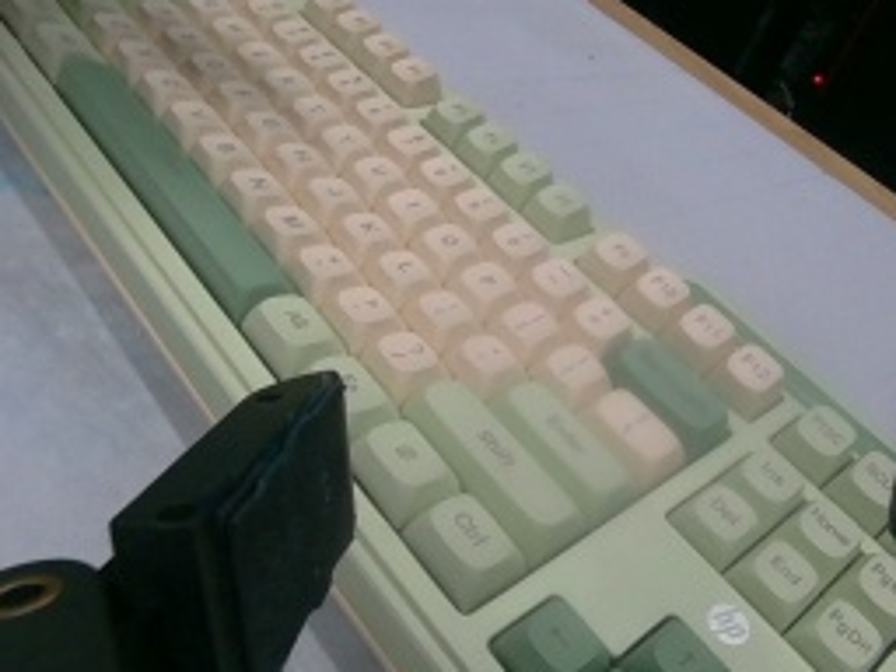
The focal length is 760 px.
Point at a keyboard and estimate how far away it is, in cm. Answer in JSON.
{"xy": [652, 624], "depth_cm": 16.5}
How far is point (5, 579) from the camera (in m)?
0.066
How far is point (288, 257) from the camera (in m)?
0.205
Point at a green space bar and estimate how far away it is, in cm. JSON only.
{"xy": [236, 267], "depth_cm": 19.2}
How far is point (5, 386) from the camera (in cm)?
18.0
